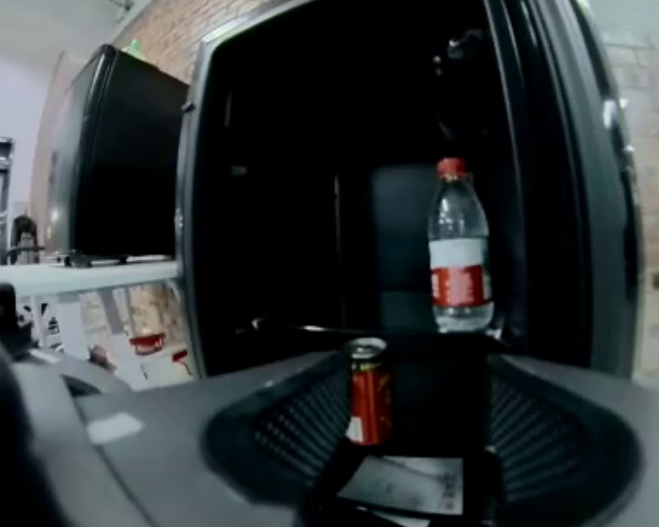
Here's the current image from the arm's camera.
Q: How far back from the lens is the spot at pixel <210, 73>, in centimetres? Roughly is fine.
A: 28 centimetres
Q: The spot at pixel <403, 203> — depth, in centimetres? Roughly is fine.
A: 48 centimetres
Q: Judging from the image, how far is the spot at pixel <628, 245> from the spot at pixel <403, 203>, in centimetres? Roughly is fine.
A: 44 centimetres
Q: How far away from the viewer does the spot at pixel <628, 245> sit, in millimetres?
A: 60 millimetres
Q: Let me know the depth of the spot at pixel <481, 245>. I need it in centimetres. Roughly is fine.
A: 22 centimetres
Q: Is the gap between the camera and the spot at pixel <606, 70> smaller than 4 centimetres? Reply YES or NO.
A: NO
